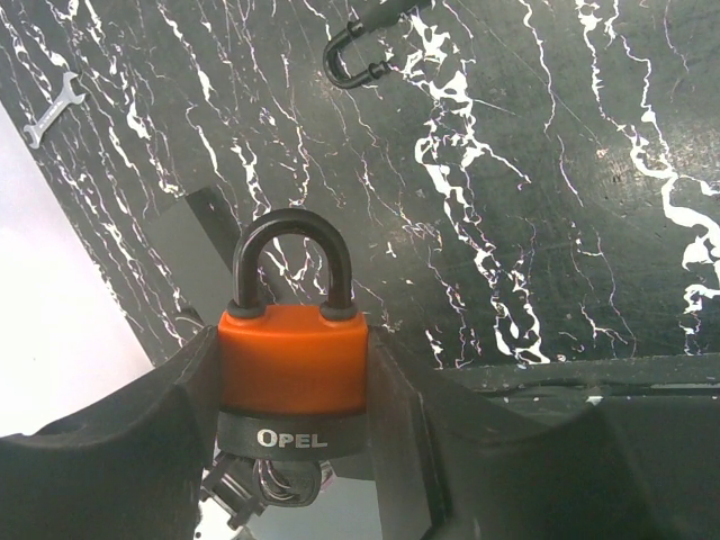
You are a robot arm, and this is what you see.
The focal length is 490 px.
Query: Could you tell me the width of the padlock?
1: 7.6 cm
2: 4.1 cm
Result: 2
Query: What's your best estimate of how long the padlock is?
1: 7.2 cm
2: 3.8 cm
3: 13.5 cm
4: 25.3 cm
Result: 1
